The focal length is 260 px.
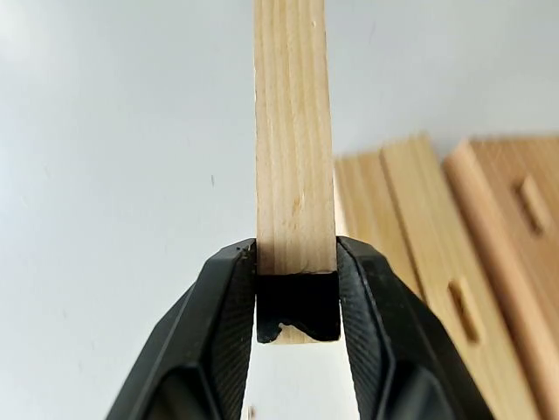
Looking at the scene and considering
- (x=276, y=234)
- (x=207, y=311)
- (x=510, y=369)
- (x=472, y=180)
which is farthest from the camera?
(x=472, y=180)

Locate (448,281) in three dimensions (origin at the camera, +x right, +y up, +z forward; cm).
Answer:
(8.9, -3.0, 14.8)

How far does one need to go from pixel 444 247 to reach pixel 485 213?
4.0 centimetres

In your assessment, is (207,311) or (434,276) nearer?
(207,311)

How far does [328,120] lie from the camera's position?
0.337ft

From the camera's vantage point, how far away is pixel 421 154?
186 millimetres

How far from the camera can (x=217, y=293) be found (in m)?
0.064

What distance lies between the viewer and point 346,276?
0.081m

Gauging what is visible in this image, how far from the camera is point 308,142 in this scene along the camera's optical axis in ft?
0.332

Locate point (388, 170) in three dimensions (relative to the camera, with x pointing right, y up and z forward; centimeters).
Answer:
(6.7, 3.9, 17.9)

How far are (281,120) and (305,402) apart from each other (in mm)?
133

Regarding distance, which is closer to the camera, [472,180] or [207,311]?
[207,311]

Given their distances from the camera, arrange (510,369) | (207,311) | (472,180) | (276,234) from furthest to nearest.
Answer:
1. (472,180)
2. (510,369)
3. (276,234)
4. (207,311)

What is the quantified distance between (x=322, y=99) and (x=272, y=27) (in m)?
0.038

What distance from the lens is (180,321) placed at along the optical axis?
0.060 metres

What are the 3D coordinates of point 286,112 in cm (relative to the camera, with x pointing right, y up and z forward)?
(-0.1, 4.5, 10.4)

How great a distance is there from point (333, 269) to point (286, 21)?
0.102 metres

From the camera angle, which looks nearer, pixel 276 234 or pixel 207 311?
pixel 207 311

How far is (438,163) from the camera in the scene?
184 mm

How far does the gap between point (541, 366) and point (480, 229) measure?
3.05 inches

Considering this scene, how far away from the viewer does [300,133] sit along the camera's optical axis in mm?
102

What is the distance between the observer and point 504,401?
124mm
